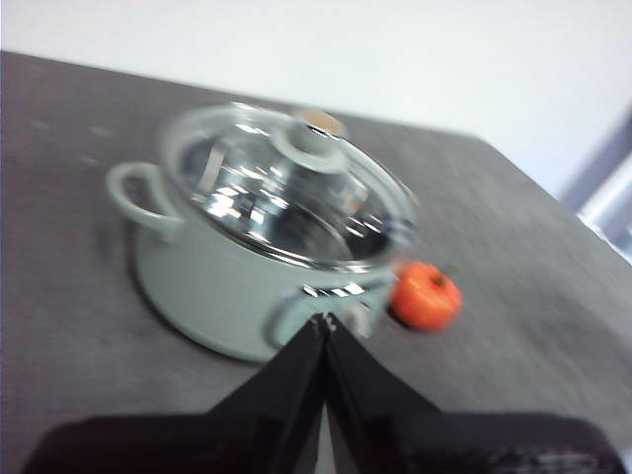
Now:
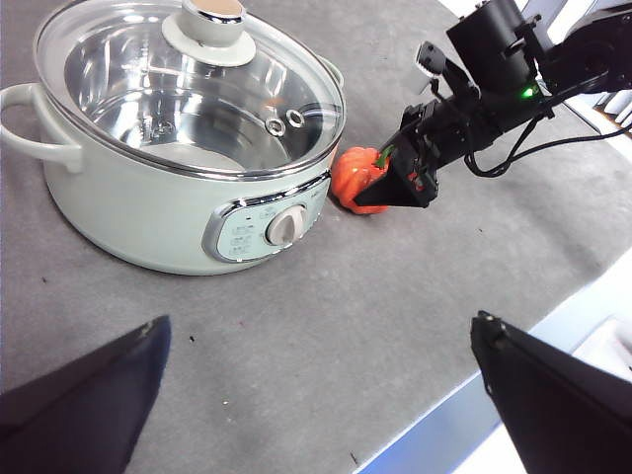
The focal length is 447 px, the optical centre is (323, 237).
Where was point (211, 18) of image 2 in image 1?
[316, 131]
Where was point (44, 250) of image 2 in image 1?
[117, 313]
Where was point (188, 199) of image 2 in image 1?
[262, 280]
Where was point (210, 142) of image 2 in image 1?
[282, 242]
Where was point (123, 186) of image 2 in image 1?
[208, 260]
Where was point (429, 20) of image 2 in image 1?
[489, 167]
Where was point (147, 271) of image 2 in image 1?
[203, 349]
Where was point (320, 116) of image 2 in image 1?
[390, 228]
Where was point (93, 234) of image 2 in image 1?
[165, 304]
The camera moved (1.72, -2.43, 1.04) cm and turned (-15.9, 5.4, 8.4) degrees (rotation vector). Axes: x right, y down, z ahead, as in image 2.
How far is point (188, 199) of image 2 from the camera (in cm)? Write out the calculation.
Match in image 1: (262, 280)
Lens distortion: small
With the camera's turn undone = (262, 280) rotated by (15.9, -5.4, -8.4) degrees = (215, 167)
Parallax in y = 167 − 199 = -32 px
Pixels from centre = 167 − 237 = -70 px
Depth = (focal length × move down − pixels from centre × move ahead) ÷ parallax = (447 × (-2.43) − (-70) × 1.04) ÷ (-32) = (-1086.21 − (-72.8)) ÷ (-32) = -1013.41 ÷ (-32) = 31.7 cm
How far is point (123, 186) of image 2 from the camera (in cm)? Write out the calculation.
Match in image 1: (208, 260)
Lens distortion: small
With the camera's turn undone = (208, 260) rotated by (15.9, -5.4, -8.4) degrees = (154, 154)
Parallax in y = 154 − 186 = -32 px
Pixels from centre = 154 − 237 = -83 px
Depth = (focal length × move down − pixels from centre × move ahead) ÷ parallax = (447 × (-2.43) − (-83) × 1.04) ÷ (-32) = (-1086.21 − (-86.32)) ÷ (-32) = -999.89 ÷ (-32) = 31.2 cm
